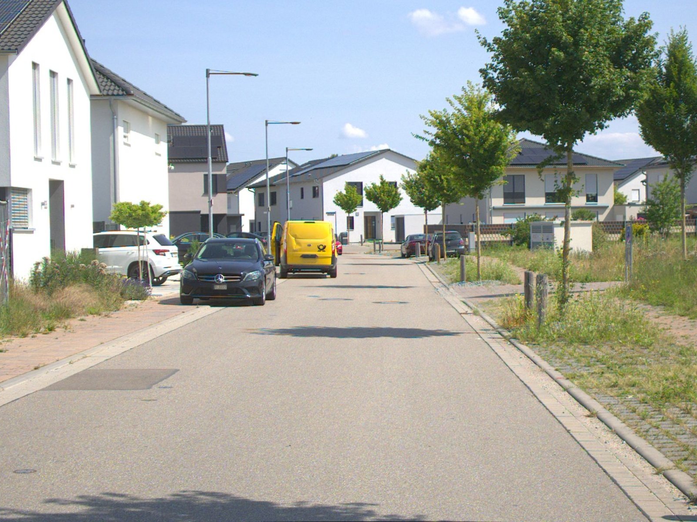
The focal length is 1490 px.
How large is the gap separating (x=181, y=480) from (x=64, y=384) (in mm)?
6206

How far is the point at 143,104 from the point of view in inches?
1962

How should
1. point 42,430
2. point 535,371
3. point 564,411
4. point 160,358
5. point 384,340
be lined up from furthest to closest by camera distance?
point 384,340
point 160,358
point 535,371
point 564,411
point 42,430

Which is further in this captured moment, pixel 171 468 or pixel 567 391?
pixel 567 391

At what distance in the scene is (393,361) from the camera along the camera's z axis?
1784cm

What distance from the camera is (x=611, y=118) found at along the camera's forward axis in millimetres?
21807

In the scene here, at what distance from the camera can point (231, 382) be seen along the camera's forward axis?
50.5 ft

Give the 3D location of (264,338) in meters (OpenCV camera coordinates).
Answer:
(-1.21, 1.11, 21.54)

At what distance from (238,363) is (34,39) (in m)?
18.1

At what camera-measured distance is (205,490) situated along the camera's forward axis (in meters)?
8.96

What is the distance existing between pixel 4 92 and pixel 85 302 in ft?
26.9

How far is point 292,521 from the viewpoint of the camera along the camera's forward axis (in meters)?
7.94

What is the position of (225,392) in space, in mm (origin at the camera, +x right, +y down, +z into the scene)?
(-1187, 1259, 14408)

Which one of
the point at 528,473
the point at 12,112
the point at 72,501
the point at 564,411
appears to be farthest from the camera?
the point at 12,112

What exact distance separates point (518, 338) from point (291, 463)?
11.6 m

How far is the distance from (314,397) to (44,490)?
527cm

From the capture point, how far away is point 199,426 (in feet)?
38.6

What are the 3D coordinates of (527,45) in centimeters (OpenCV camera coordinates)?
(260, -312, 2169)

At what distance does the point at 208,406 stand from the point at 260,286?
18.5m

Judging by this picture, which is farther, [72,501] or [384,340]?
[384,340]

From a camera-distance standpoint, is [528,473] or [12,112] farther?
[12,112]

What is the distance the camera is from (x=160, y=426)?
11.9 metres

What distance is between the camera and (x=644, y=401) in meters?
13.2
